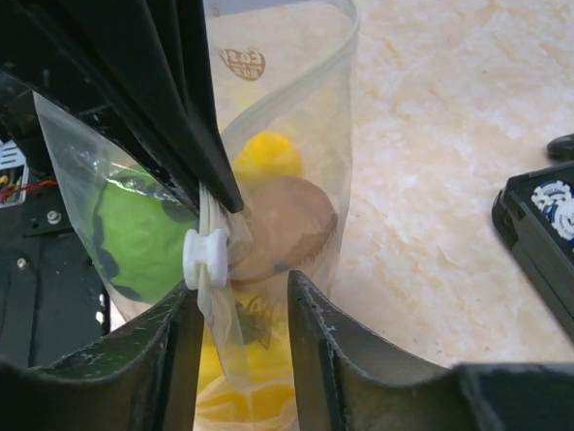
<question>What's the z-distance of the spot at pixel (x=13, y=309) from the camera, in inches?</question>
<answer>About 13.8 inches.</answer>
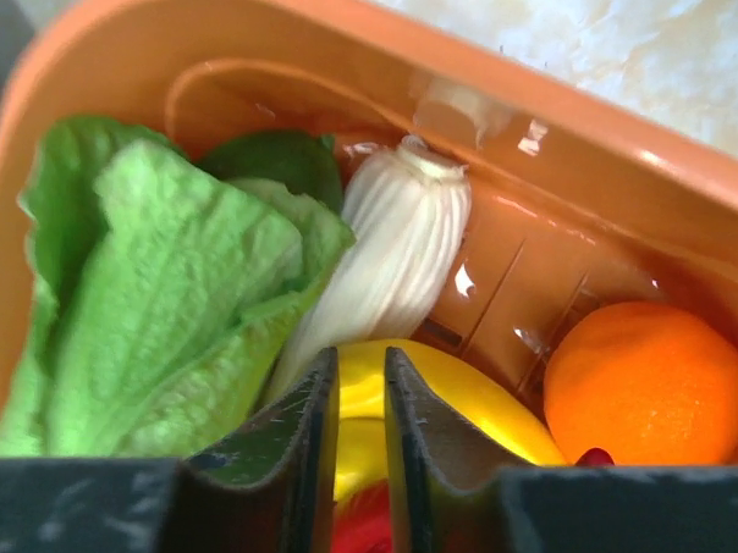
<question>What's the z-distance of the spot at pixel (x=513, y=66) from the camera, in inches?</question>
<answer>About 4.5 inches.</answer>
